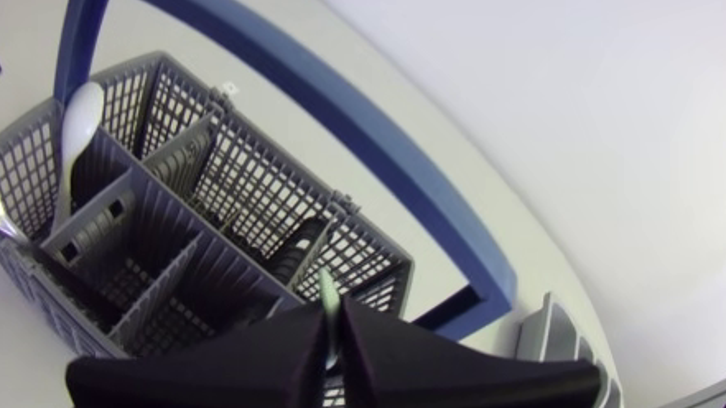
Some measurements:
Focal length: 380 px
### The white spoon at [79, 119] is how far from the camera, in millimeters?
approx. 145 millimeters

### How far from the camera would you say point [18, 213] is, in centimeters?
approx. 15.4 centimeters

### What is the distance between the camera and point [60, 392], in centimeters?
approx. 15.7 centimeters

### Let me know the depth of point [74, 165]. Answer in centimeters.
approx. 16.2 centimeters

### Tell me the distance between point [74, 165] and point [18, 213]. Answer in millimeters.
approx. 55 millimeters

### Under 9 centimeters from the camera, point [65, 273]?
no

